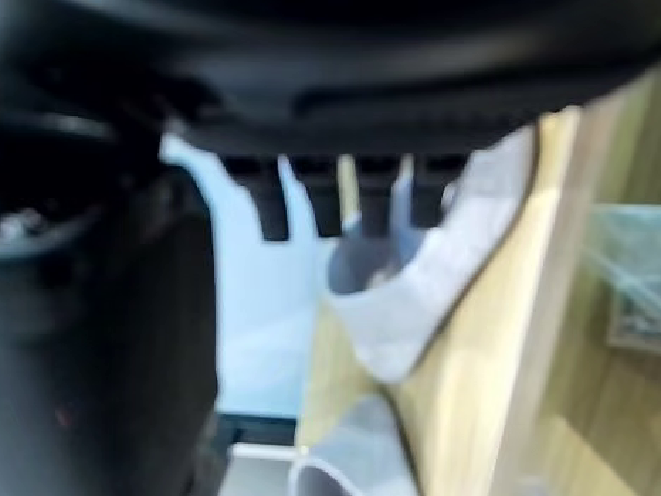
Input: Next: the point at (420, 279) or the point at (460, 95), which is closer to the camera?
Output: point at (460, 95)
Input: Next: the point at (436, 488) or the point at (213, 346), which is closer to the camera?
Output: point at (213, 346)
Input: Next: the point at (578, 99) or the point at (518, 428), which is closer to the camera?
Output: point at (578, 99)
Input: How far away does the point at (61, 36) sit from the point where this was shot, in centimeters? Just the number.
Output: 5.3
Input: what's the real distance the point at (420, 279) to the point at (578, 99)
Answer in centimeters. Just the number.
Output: 16.9
